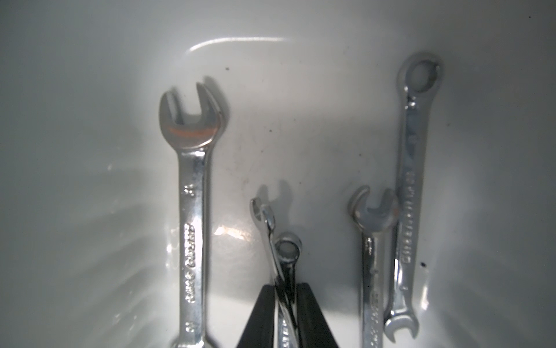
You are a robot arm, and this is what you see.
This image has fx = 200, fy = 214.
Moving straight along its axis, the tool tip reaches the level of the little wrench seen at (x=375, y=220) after 0.8 cm.
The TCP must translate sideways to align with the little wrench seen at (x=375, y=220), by 4.2 cm right.
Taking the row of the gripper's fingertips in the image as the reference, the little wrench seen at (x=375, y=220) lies above it.
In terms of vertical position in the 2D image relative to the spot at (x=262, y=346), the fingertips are further up.
